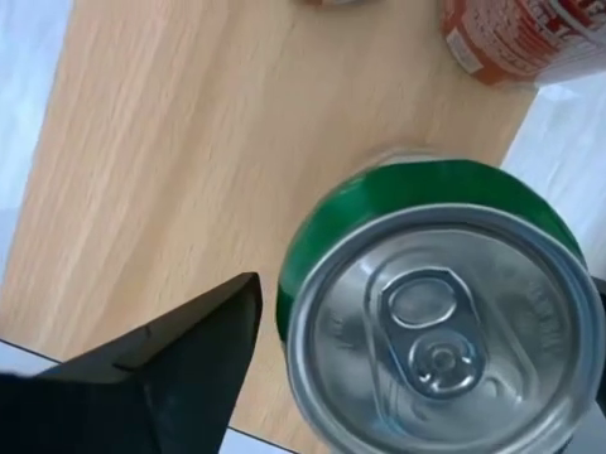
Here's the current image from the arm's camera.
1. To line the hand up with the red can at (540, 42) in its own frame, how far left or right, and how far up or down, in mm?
36 mm to the right / 64 mm up.
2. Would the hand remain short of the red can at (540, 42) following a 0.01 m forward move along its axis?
Yes.
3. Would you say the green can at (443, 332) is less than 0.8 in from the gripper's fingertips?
No.
